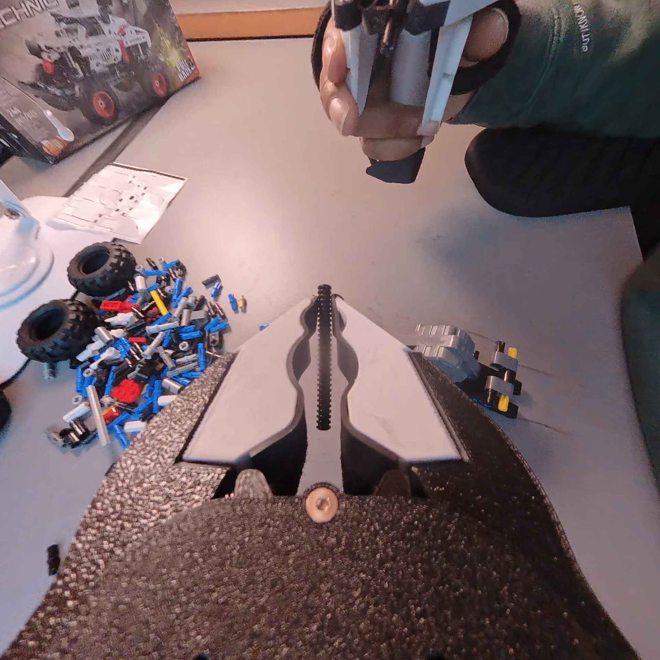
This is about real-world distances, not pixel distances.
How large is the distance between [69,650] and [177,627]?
1.4 centimetres

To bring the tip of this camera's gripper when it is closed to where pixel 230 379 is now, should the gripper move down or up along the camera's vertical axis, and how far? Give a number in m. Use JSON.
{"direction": "down", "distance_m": 0.030}

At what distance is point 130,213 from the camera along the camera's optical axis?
31.0 cm

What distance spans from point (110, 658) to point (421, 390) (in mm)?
77

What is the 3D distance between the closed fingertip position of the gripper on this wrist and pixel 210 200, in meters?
0.248

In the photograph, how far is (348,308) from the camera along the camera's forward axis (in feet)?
0.406

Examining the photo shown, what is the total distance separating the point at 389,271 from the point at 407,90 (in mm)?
122

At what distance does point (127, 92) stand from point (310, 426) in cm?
52.8

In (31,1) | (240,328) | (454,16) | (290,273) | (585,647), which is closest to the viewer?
(585,647)

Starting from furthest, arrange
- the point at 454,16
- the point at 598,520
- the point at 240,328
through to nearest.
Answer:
the point at 240,328 > the point at 598,520 > the point at 454,16

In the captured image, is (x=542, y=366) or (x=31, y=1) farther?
(x=31, y=1)

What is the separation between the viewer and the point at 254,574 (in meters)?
0.044

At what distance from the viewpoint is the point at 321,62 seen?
0.493 feet

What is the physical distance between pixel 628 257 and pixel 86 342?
1.489 ft

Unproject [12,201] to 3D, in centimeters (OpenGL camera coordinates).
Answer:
(-33.6, 13.6, -29.3)

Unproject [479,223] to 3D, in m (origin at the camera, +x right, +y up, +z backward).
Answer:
(0.139, 0.099, -0.258)

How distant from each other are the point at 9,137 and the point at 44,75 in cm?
9.6

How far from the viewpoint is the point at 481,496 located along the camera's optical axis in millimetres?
57

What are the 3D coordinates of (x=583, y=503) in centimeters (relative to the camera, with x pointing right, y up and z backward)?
(14.6, -9.9, -15.9)

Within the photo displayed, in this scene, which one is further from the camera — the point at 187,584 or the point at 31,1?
the point at 31,1

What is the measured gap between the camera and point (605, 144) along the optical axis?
0.255 metres

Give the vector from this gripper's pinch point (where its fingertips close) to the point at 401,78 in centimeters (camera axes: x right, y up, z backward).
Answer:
(4.2, 13.2, -0.9)

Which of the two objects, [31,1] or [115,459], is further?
[31,1]

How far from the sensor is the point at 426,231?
0.856 ft

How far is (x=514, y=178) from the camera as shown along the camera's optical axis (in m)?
0.252

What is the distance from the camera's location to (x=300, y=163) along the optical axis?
1.071 feet

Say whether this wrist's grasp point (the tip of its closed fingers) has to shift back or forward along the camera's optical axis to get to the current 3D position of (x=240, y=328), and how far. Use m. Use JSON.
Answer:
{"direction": "forward", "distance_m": 0.083}
